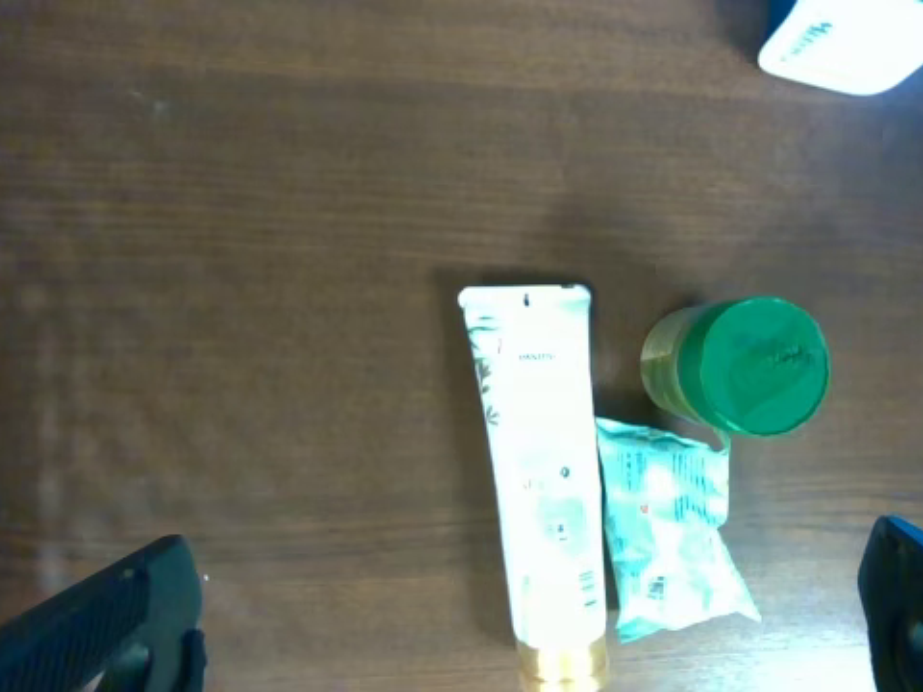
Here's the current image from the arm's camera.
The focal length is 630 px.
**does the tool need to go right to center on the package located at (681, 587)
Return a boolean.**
true

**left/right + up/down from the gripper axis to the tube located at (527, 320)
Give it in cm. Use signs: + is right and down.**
(0.7, 6.5)

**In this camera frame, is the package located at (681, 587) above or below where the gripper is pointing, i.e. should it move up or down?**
down

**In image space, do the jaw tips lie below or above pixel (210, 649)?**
above

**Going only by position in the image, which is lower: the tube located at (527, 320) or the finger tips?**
the finger tips

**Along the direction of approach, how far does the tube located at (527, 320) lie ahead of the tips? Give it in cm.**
24.1

